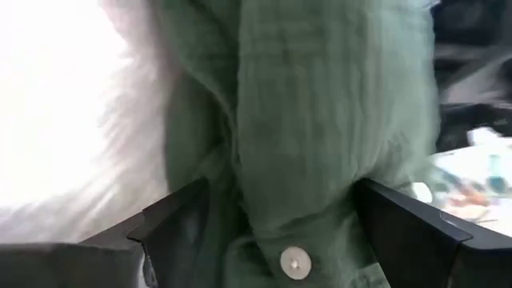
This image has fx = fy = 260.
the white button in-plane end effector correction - 0.005 m to the right / 0.020 m down
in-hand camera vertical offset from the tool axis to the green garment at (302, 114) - 0.034 m up
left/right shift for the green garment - 0.006 m to the right
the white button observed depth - 0.099 m
